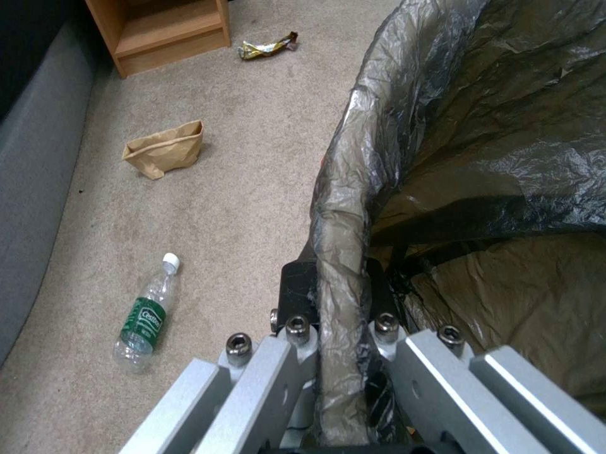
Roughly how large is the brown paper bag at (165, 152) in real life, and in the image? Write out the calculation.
Real size ≈ 16.8 cm
Edge pixels: (131, 163), (201, 142)
Apparent size = √((201 − 131)² + (163 − 142)²) = 73 px
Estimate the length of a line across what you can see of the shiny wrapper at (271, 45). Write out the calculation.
Real size ≈ 18.3 cm
Edge pixels: (238, 52), (295, 41)
Apparent size = √((295 − 238)² + (52 − 41)²) = 58 px
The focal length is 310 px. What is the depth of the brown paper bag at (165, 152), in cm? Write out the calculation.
Depth = focal length × real size ÷ apparent size = 310 × 16.8 ÷ 73 = 71.3 cm
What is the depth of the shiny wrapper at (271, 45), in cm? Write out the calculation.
Depth = focal length × real size ÷ apparent size = 310 × 18.3 ÷ 58 = 97.8 cm
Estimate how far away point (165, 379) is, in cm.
51.0
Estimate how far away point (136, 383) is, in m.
0.514
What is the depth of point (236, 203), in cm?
68.1
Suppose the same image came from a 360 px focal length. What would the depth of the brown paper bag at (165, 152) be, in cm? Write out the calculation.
Depth = focal length × real size ÷ apparent size = 360 × 16.8 ÷ 73 = 82.8 cm
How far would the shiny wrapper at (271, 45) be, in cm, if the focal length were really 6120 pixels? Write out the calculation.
Depth = focal length × real size ÷ apparent size = 6120 × 18.3 ÷ 58 = 1931.0 cm
